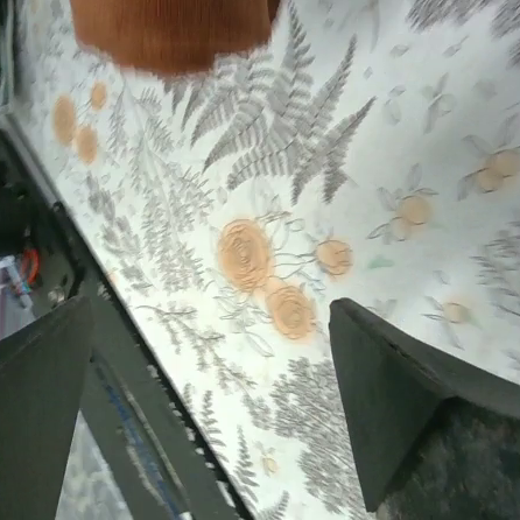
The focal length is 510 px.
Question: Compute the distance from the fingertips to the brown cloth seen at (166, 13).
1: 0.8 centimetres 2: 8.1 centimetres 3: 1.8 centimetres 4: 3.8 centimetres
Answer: 2: 8.1 centimetres

